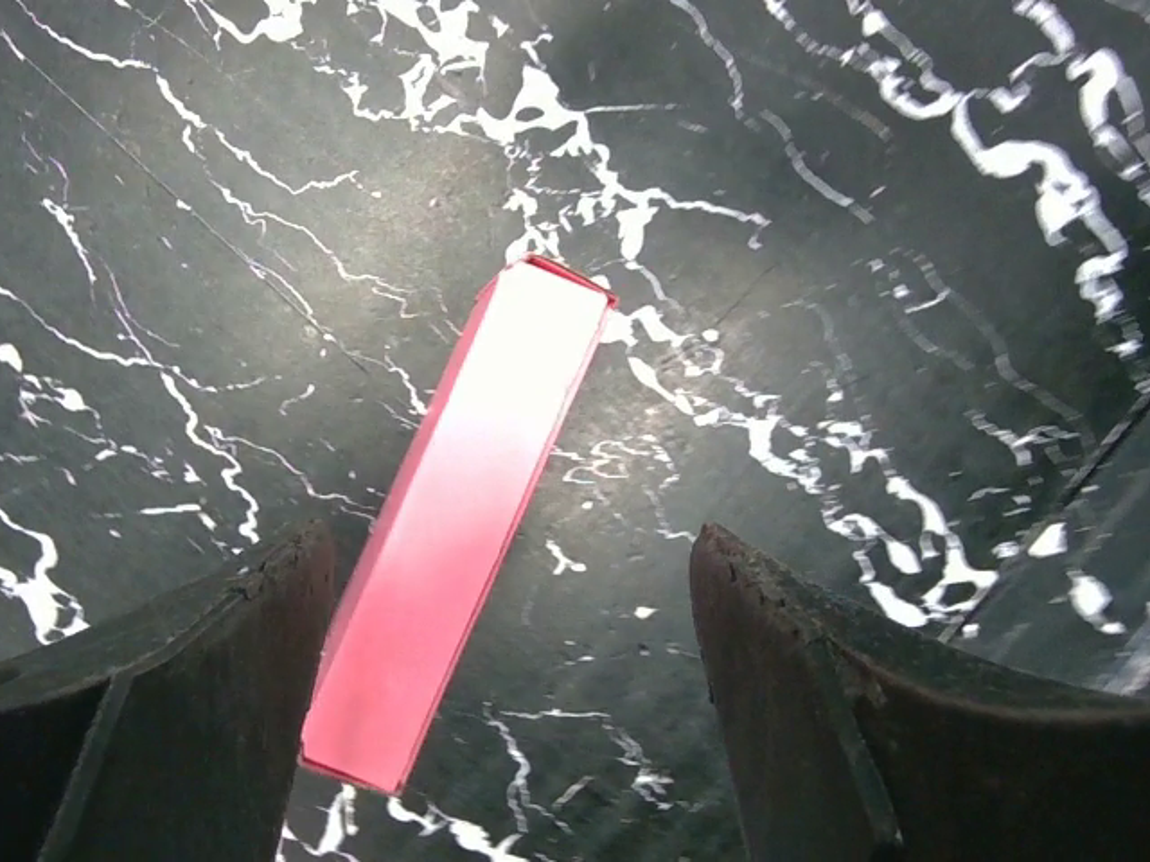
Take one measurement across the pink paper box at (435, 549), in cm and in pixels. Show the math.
Physical size ≈ 12.7 cm
Edge pixels: (336, 776), (560, 266)
Apparent size = √((560 - 336)² + (776 - 266)²) = 557 px
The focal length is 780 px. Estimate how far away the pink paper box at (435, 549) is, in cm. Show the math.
Depth = focal length × physical size / apparent size = 780 × 12.7 / 557 = 17.8 cm
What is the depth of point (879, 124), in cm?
27.0
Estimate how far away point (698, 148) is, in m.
0.26
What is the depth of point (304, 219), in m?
0.24
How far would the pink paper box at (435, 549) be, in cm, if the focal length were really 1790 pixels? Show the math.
Depth = focal length × physical size / apparent size = 1790 × 12.7 / 557 = 40.8 cm
